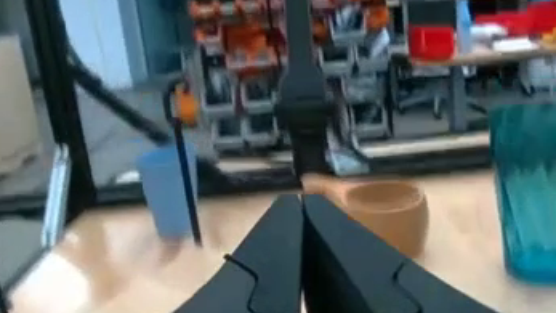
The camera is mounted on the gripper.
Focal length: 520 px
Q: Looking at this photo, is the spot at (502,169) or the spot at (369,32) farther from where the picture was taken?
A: The spot at (369,32).
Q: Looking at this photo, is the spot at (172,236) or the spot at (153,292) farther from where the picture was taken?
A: The spot at (172,236).
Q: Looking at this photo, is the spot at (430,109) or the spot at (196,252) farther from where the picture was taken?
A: The spot at (430,109).
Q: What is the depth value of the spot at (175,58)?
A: 520.9 cm.
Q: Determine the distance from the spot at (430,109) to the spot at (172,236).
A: 382.2 cm.
